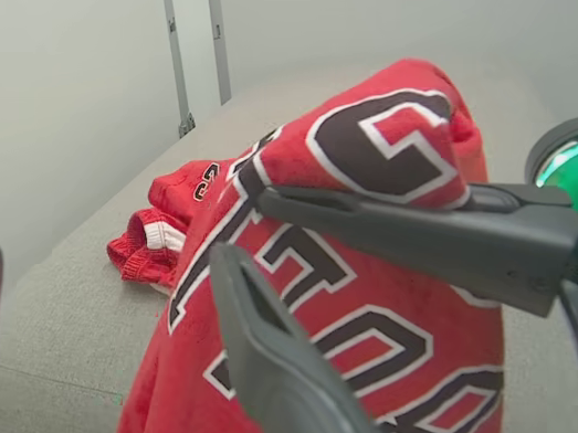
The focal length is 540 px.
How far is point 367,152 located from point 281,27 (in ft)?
3.988

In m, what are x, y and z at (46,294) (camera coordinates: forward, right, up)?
(0.489, -0.229, -0.077)

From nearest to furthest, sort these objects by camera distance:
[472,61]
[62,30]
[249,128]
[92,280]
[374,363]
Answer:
[374,363] → [92,280] → [249,128] → [62,30] → [472,61]

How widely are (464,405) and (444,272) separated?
5.3cm

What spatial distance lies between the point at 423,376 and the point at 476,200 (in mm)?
61

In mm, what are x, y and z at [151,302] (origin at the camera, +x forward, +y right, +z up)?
(451, -113, -73)

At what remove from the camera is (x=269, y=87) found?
3.639 feet

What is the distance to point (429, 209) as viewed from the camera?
0.181m

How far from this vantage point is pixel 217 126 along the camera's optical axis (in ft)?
2.977

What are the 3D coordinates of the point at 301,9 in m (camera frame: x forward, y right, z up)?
(1.288, 0.025, 0.469)

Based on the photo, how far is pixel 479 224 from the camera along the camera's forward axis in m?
0.174

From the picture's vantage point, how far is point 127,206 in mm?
658

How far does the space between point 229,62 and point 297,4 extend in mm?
214

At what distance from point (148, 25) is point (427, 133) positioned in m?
1.274

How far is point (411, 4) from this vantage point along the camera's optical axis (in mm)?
1229

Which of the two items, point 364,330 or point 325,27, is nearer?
point 364,330

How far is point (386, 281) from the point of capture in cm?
19.3

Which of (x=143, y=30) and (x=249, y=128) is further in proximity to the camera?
(x=143, y=30)

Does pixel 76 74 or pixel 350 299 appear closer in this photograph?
pixel 350 299

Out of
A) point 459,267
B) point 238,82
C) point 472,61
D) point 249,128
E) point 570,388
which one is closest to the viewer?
point 459,267

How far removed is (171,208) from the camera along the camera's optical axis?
468 mm

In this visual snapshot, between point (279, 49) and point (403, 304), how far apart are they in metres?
1.225

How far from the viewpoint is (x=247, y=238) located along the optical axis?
190mm
